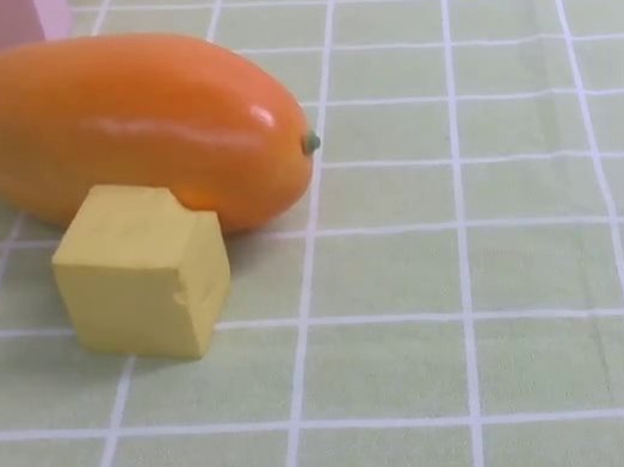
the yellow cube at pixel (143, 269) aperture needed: 5.1 centimetres.
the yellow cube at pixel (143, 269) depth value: 28.6 centimetres.
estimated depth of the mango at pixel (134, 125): 30.7 centimetres.
